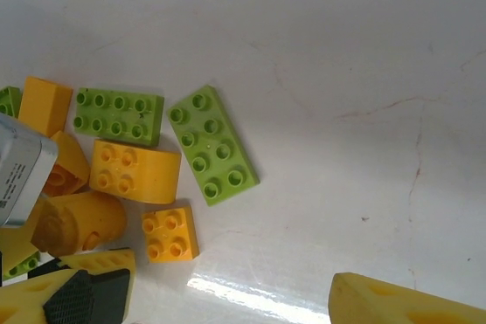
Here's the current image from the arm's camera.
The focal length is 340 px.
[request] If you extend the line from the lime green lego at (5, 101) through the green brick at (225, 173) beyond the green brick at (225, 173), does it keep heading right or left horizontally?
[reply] Right
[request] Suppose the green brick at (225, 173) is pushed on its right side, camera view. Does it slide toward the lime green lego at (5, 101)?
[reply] Yes
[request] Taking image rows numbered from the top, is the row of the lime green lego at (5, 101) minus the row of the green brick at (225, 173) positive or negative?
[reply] Negative
